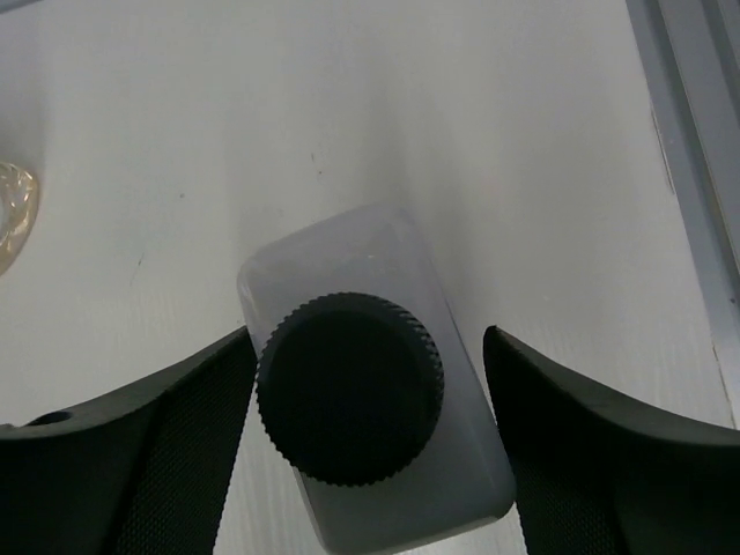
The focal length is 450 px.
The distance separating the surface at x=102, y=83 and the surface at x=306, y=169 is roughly 17 cm.
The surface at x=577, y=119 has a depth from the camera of 26 cm.
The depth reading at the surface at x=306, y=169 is 28 cm.
